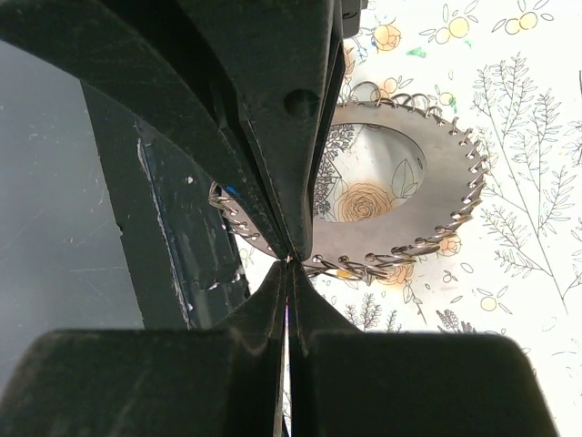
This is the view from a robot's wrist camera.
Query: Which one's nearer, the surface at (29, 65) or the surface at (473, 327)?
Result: The surface at (473, 327).
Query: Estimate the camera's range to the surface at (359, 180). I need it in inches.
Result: Around 9.8 in.
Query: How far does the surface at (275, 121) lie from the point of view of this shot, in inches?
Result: Around 3.2 in.
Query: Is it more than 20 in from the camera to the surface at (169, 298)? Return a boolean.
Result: False
